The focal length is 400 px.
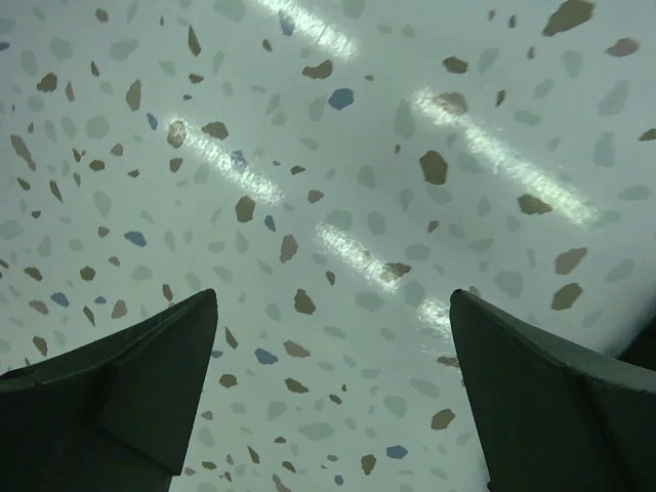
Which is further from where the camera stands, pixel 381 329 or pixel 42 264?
pixel 42 264

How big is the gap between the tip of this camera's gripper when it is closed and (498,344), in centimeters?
6.3

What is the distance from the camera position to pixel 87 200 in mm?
311

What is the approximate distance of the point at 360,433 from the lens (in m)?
0.305

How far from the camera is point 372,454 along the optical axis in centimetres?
30.7

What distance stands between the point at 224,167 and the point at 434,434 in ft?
0.790

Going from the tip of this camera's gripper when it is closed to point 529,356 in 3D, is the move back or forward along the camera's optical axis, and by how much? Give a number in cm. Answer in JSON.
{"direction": "back", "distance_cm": 6.1}

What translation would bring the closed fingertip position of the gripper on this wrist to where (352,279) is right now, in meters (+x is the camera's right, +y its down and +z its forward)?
(0.012, 0.001, 0.126)

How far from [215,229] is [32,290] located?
194 millimetres

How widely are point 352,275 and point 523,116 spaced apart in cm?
14.1

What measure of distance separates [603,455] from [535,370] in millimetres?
22

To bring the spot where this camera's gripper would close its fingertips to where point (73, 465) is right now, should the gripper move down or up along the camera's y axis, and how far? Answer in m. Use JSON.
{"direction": "down", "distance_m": 0.020}

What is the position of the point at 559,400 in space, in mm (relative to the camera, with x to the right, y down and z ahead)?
(43, 29, 77)

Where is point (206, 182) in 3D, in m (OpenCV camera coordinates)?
(-0.091, -0.049, 0.283)

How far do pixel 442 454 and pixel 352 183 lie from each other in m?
0.206

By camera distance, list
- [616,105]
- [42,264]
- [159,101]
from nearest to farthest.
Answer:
[616,105] → [159,101] → [42,264]

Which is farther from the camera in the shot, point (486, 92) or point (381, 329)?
point (381, 329)

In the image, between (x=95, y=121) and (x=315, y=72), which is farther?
(x=95, y=121)

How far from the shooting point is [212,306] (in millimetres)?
146

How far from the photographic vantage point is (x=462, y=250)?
25.3cm

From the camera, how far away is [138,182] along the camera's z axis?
0.297 m

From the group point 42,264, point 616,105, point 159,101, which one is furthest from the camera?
point 42,264

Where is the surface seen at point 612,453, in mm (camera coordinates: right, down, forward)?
(44, 32, 63)

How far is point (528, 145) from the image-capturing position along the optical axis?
230mm

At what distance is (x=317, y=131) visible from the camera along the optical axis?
25.7cm

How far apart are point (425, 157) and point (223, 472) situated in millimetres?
309

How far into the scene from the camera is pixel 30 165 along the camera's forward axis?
0.316 m
